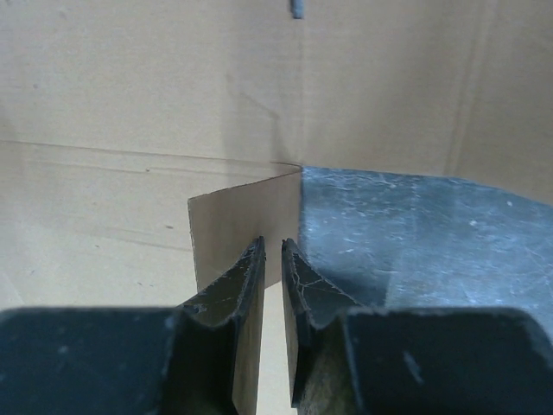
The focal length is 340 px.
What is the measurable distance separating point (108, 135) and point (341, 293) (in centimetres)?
15.4

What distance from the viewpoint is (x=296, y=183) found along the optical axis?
160 millimetres

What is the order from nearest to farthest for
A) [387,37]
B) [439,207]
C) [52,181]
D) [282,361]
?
[387,37] → [439,207] → [52,181] → [282,361]

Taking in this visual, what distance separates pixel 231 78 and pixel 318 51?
0.128 ft

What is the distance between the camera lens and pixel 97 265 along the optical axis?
241 mm

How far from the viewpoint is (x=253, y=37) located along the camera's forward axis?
0.440 ft

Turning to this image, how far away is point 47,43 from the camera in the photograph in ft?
0.535

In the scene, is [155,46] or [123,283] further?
[123,283]

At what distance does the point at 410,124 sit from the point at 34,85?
0.623 ft

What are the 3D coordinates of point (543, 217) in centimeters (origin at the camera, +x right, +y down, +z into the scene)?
(10.9, 0.4, 13.6)

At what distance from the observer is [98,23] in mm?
150

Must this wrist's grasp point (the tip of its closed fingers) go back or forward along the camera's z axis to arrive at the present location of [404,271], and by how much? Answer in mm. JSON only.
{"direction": "forward", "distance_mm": 19}

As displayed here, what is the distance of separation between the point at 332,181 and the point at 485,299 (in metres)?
0.095

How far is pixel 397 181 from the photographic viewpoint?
0.146m

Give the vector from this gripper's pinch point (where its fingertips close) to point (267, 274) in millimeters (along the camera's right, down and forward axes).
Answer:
(-3, 16, 21)

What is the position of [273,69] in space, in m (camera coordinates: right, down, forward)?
(-0.001, -0.057, 0.138)

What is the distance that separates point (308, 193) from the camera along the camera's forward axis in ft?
0.532

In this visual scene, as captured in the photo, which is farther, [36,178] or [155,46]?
[36,178]

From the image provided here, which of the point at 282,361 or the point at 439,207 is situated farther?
the point at 282,361

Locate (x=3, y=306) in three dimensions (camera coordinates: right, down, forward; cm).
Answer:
(-26.1, 9.4, 32.0)

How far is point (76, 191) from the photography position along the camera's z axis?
8.22 inches

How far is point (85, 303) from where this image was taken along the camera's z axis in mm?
269

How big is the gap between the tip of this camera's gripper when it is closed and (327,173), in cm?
4.2

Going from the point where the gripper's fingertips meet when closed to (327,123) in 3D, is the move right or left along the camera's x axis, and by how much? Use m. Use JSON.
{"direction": "right", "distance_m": 0.024}

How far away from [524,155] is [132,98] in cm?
17.2

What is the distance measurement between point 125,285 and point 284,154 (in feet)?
0.536

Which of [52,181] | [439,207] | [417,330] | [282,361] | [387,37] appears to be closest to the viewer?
[417,330]
